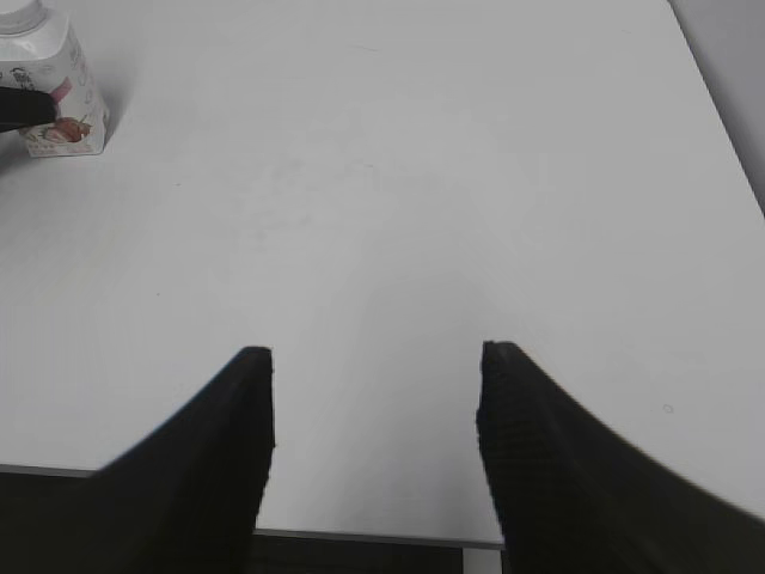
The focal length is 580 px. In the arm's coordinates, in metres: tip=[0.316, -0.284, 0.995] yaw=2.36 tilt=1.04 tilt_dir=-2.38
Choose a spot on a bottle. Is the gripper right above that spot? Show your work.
Bottle: pixel (66, 95)
Spot straight below the gripper: (353, 565)
Gap right in the image: about -0.200 m
Gap up in the image: about 0.280 m
Image right, in the arm's axes = (cos(yaw), sin(yaw)) = (cos(2.36), sin(2.36)) = (-0.710, 0.704)
Image up, in the arm's axes = (-sin(yaw), cos(yaw)) = (-0.704, -0.710)
Move = gap right * image right + gap up * image up = -0.200 * (-0.710, 0.704) + 0.280 * (-0.704, -0.710) = (-0.055, -0.340) m
Target = tip + move = (0.316, -0.284) + (-0.055, -0.340) = (0.261, -0.624) m
Distance to move = sqrt((-0.055)^2 + (-0.340)^2) = 0.344 m
Lined up (within 0.02 m)? 0.344 >= 0.02, so no
